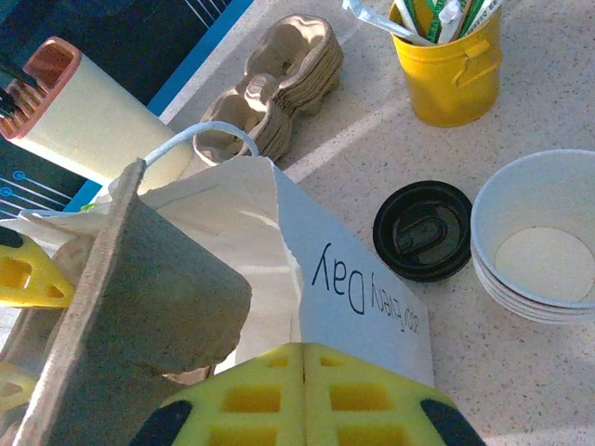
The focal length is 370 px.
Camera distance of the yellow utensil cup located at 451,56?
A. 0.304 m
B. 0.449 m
A.
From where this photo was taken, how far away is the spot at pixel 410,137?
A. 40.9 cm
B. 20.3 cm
A.
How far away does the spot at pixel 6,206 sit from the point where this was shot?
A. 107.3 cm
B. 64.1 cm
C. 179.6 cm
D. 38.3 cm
B.
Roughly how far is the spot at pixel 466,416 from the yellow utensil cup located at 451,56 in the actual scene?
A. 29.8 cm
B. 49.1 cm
A.
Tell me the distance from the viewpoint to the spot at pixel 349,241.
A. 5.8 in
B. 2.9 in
A.
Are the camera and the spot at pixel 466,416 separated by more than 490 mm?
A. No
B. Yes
A.
